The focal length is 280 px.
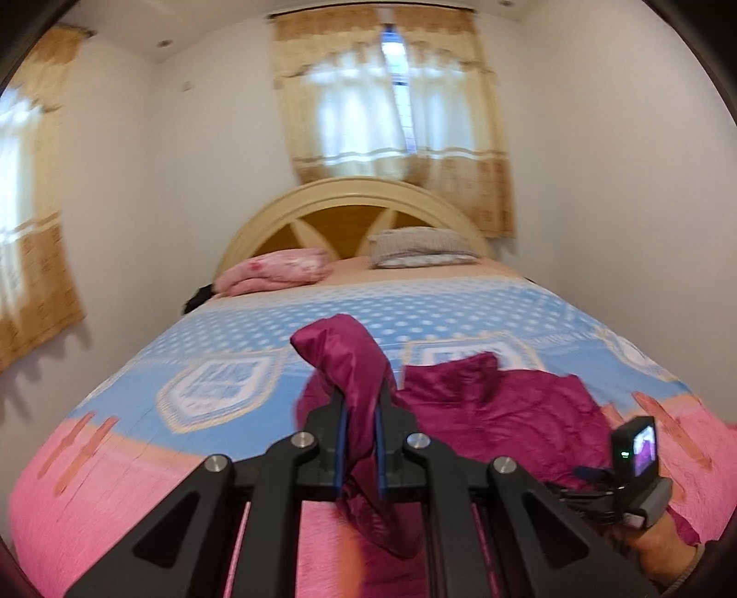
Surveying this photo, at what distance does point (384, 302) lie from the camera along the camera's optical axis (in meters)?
1.00

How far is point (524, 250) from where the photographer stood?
182.2 cm

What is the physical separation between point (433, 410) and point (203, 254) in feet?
6.73

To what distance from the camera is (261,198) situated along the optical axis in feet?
5.79

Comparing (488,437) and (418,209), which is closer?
(488,437)

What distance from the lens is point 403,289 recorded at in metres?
1.12

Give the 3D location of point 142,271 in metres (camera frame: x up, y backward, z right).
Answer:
(0.305, -1.620, -1.610)

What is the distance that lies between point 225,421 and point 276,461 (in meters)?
0.49

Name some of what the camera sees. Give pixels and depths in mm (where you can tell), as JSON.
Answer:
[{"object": "magenta sleeve", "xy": [354, 368]}, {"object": "bed", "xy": [138, 460], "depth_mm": 338}]

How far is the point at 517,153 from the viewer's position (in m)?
1.57

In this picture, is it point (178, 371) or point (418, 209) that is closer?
point (178, 371)

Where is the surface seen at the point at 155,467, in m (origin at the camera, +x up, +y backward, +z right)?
(-0.266, -0.333, -0.351)

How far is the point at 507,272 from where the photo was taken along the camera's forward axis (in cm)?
129.2

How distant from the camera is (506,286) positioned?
1030 millimetres

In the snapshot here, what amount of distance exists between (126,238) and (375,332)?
1890mm

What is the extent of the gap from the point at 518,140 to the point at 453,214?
2.748 feet

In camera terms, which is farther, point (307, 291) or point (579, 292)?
point (579, 292)

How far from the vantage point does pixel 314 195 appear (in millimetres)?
1683
